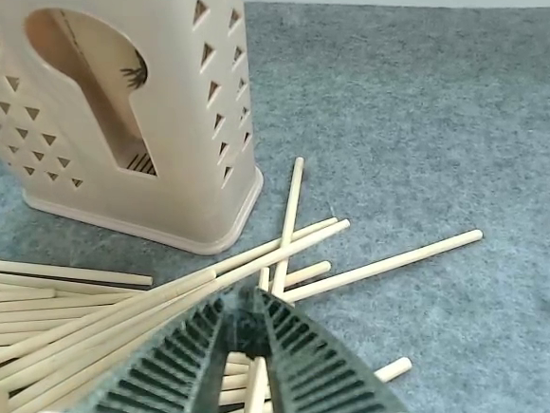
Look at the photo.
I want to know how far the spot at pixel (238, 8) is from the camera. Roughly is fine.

roughly 0.18 m

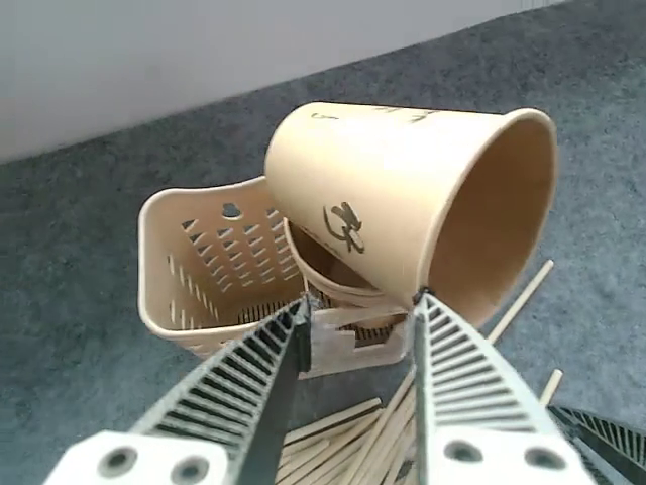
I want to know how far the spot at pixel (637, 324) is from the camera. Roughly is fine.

roughly 0.35 m

